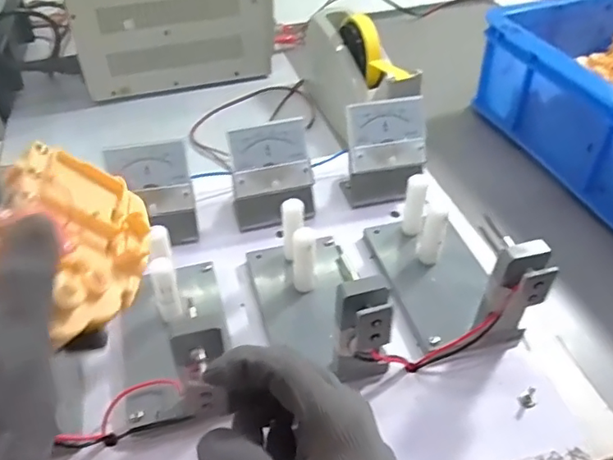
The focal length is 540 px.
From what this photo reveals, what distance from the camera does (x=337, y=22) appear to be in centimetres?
67.8

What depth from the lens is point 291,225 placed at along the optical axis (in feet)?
1.25

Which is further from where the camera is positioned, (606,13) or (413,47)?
(413,47)

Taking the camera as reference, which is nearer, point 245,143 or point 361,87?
point 245,143

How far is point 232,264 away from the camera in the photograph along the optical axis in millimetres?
414

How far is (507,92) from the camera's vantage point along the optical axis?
0.65 m

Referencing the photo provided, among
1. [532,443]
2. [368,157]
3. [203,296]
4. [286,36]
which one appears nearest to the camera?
[532,443]

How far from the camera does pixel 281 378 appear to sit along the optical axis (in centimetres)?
24.0

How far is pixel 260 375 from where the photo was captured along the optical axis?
0.799 ft

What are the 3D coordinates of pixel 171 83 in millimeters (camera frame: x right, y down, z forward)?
(-186, -203, 738)

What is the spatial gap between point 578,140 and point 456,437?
387 mm

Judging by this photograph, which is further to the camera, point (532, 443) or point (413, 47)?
point (413, 47)

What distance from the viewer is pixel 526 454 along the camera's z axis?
1.021ft

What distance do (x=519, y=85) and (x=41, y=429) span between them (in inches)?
23.79

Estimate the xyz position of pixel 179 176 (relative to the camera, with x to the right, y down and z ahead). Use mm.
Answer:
(-97, -41, 409)

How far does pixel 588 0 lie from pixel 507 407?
0.56 meters

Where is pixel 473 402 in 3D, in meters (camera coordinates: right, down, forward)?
(0.100, 0.103, 0.331)

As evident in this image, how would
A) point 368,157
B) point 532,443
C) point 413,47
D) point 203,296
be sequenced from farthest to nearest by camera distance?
1. point 413,47
2. point 368,157
3. point 203,296
4. point 532,443

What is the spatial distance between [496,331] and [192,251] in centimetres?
22.8

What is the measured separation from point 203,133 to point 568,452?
500 millimetres

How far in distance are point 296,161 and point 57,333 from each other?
0.840ft

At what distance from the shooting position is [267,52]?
0.74 m

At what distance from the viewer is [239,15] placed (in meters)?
0.70
